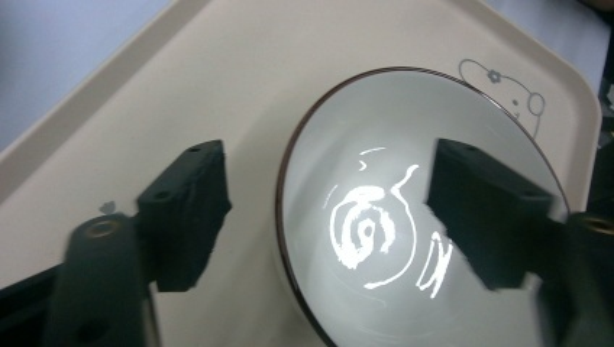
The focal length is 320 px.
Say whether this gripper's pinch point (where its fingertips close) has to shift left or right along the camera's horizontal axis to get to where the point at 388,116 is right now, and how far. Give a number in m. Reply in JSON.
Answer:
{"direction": "right", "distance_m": 0.029}

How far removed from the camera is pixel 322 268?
0.453ft

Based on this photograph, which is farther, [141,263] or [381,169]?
[381,169]

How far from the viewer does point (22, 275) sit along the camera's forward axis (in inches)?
4.84

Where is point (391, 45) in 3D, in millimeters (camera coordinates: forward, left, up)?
(211, -57, 87)

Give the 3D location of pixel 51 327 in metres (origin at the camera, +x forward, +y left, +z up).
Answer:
(0.049, 0.040, -0.024)

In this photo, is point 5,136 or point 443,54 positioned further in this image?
point 443,54

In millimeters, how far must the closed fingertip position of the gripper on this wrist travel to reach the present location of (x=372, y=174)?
53

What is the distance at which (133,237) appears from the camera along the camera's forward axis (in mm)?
68

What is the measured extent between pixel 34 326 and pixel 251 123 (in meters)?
0.12

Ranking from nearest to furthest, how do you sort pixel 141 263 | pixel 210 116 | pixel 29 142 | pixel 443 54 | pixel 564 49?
pixel 141 263 < pixel 29 142 < pixel 210 116 < pixel 443 54 < pixel 564 49

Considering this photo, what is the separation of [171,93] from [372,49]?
0.13 m

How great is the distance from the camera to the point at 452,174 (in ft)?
0.30

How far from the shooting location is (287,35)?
0.625 feet

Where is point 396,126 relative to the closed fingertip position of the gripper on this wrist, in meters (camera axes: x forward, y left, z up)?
(0.028, -0.034, 0.016)

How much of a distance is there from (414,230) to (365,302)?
45 millimetres

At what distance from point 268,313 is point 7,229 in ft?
0.37

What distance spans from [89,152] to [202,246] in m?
0.10

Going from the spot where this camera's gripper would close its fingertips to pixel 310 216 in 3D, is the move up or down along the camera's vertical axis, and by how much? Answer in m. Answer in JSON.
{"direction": "down", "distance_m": 0.024}

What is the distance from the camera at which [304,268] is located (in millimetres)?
135

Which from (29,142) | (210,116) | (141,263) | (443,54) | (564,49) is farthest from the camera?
(564,49)

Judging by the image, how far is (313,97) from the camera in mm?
183

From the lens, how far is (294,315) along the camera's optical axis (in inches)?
5.73

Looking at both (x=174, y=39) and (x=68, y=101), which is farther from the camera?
(x=174, y=39)

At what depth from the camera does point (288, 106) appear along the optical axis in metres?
0.18

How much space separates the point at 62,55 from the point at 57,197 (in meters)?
0.07

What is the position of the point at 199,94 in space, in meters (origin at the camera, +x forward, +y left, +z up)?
(0.164, 0.057, 0.041)
